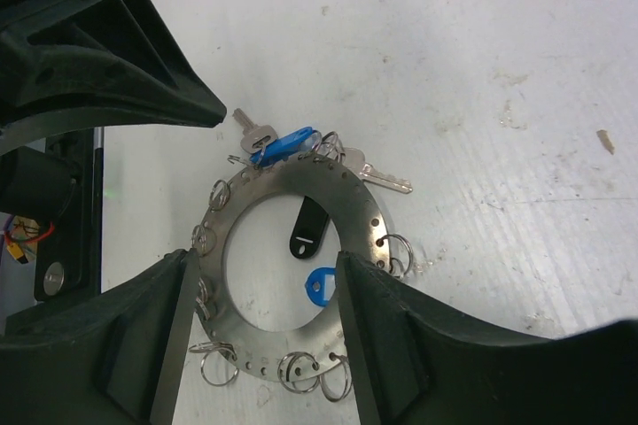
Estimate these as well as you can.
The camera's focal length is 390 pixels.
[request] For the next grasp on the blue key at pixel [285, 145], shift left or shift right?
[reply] That's right.
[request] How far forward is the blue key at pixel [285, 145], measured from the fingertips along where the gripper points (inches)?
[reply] Roughly 4.6 in ahead of the tips.
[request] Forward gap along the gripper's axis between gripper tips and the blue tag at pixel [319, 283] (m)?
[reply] Something like 0.029 m.
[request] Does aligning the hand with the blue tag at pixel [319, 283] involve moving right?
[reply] yep
